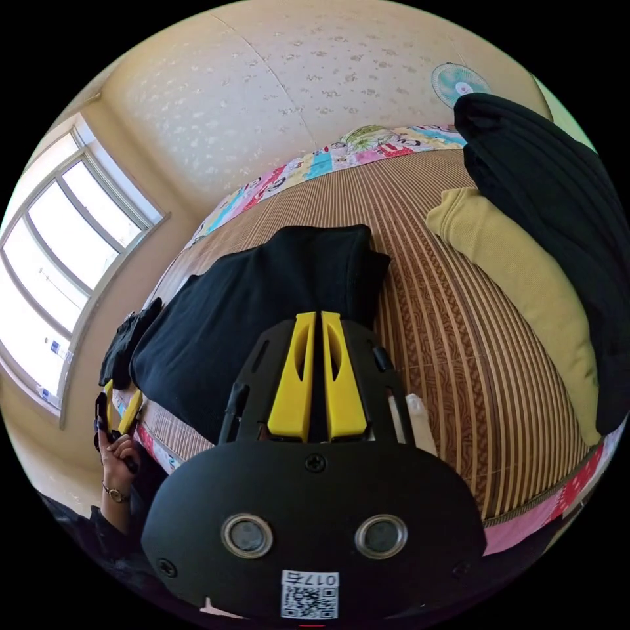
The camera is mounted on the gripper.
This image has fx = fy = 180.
Input: How much farther from the viewer is the surface at column 235, row 199 than the bamboo mat at pixel column 447, row 342? Answer in a sentence.
Output: From the viewpoint, the surface at column 235, row 199 is farther than the bamboo mat at pixel column 447, row 342 by approximately 0.952 meters.
Input: Guess how far the surface at column 174, row 227 is from the lens. Answer in a sentence.
Output: The surface at column 174, row 227 appears at a camera distance of 1.305 meters.
Input: The surface at column 390, row 274 is it farther from camera than the surface at column 268, row 165? (Y/N)
Output: N
Input: Range to the surface at column 361, row 218? Answer in a sentence.
Output: The surface at column 361, row 218 lies at roughly 0.329 meters from the camera.
Input: Depth estimate for the surface at column 438, row 407, please. Answer in a sentence.
Output: The camera is separated from the surface at column 438, row 407 by 0.127 meters.
